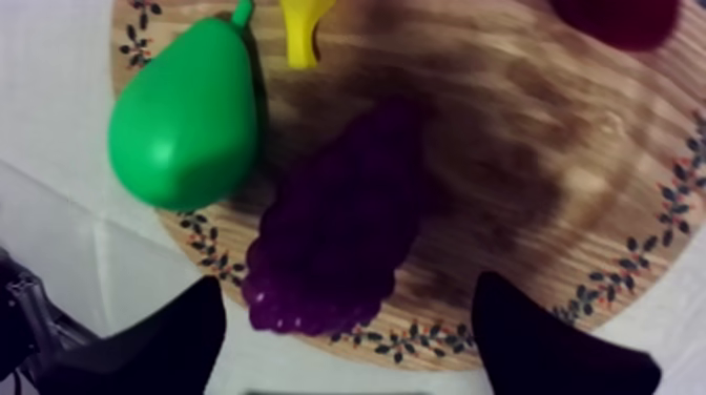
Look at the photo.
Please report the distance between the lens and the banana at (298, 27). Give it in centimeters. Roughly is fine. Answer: I'd estimate 15 cm.
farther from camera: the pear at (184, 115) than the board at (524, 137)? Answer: No
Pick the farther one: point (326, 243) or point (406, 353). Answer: Point (406, 353) sits farther back.
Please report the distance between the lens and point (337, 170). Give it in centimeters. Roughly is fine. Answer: Approximately 14 cm.
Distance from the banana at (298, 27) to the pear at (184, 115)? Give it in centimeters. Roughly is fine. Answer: I get 6 cm.
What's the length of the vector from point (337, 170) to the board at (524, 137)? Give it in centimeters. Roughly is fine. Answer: About 8 cm.
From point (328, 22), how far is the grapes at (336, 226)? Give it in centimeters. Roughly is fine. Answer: Estimated: 9 cm.
